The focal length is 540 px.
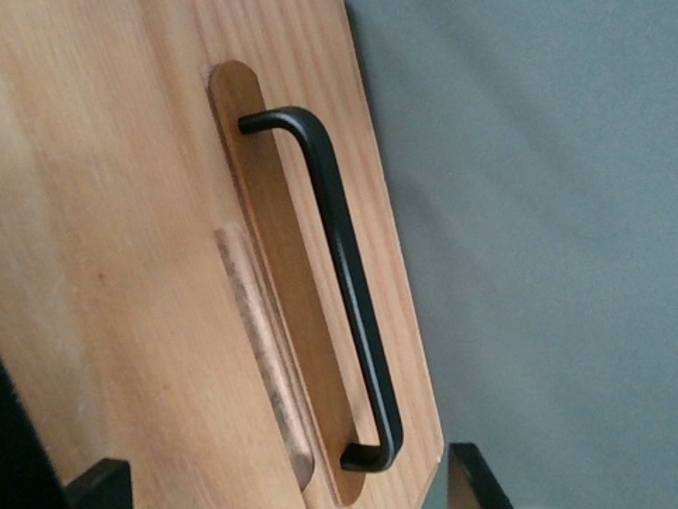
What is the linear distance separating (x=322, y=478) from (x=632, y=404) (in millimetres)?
200

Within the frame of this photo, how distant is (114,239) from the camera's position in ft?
0.496

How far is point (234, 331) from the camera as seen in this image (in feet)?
0.639

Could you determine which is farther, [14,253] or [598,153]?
[598,153]

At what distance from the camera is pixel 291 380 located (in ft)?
0.742

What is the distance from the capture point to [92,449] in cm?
13.8

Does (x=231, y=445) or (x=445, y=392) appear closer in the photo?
(x=231, y=445)

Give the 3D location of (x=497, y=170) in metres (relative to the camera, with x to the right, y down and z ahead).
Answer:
(0.089, -0.047, 0.310)

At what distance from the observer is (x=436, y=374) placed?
14.96 inches

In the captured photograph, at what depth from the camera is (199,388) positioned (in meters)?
0.176

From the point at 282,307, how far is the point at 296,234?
35 mm

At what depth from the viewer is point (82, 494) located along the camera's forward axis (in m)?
0.112

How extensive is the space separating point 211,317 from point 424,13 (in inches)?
8.24

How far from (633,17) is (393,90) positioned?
4.84 inches

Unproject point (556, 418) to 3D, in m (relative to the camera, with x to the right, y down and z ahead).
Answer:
(0.139, 0.106, 0.350)

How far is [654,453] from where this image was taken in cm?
32.9

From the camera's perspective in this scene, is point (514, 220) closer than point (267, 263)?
No

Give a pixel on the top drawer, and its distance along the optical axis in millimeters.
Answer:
(30,211), 130 millimeters
